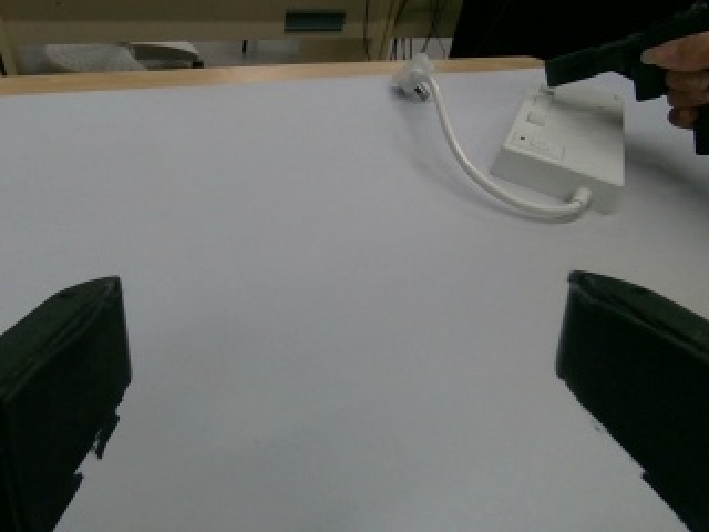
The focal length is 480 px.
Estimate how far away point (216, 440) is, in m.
0.180
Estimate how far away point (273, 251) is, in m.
0.267
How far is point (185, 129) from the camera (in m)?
0.365
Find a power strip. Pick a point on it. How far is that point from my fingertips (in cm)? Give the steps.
Where the fingertips would meet: at (336, 293), depth ≈ 11.2 cm
Power strip: at (561, 154), depth ≈ 35.3 cm
Ahead = object depth − fingertip depth = 35.3 − 11.2 = 24.1 cm
Right of the fingertips ≈ 19.0 cm
Down from the fingertips ≈ -8.9 cm
Straight-line distance = √(ahead² + right² + down²) = √(24.1² + 19.0² + (-8.9)²) = 32.0 cm
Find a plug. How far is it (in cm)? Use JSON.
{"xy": [410, 78], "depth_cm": 45.3}
